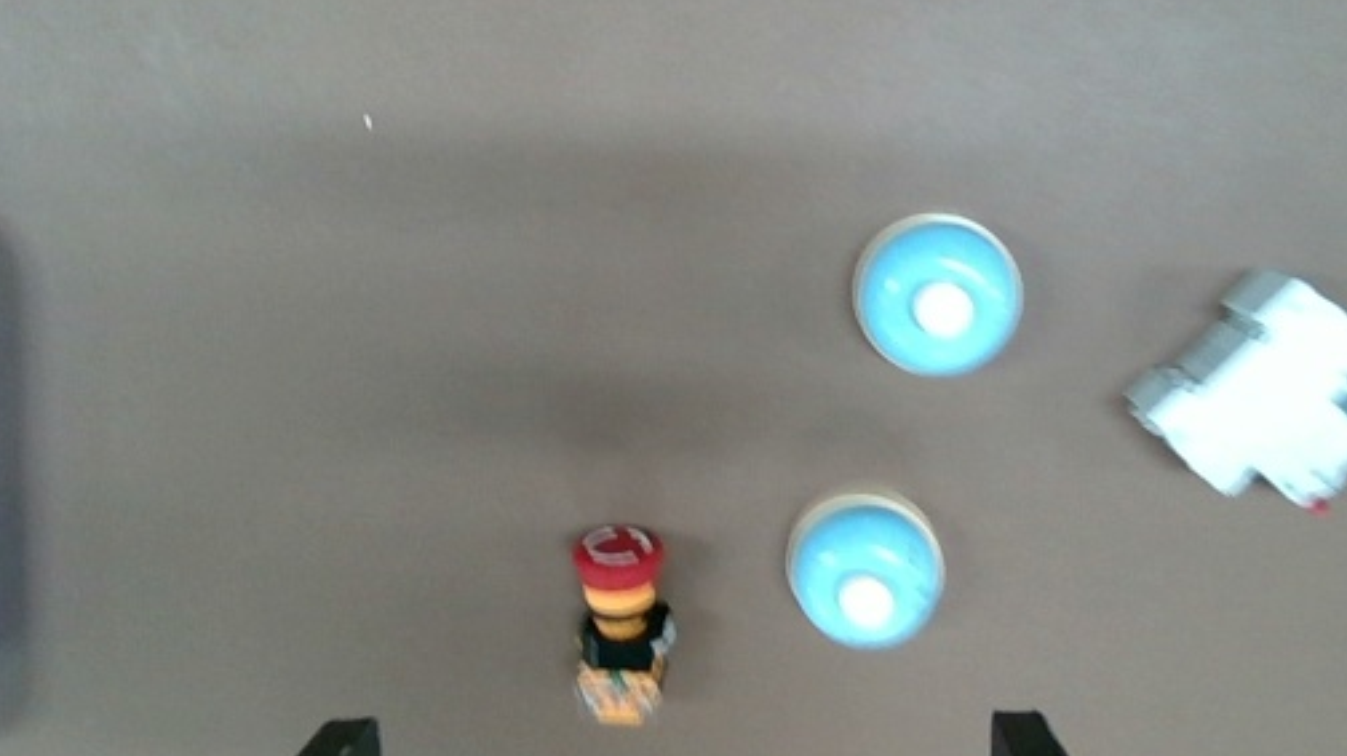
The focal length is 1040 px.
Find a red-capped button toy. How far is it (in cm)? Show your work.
Location: (616, 559)
Endpoints: (576, 563), (663, 550)
Apparent size = √((663 − 576)² + (563 − 550)²) = 88 px
Physical size ≈ 3.6 cm
Distance from the camera = focal length × physical size ÷ apparent size = 1040 × 3.6 ÷ 88 = 42.5 cm
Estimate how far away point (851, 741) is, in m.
0.464
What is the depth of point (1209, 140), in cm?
39.6
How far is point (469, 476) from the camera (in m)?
0.451
